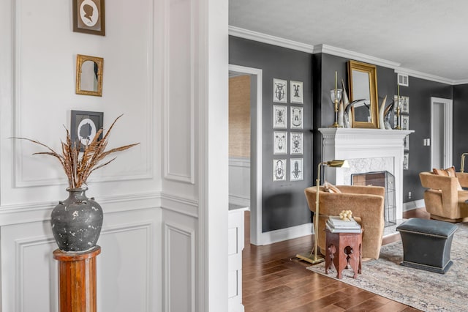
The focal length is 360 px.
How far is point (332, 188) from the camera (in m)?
4.082
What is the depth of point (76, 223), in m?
1.831
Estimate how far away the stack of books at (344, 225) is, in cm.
350.2
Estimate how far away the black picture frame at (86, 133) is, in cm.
219.1
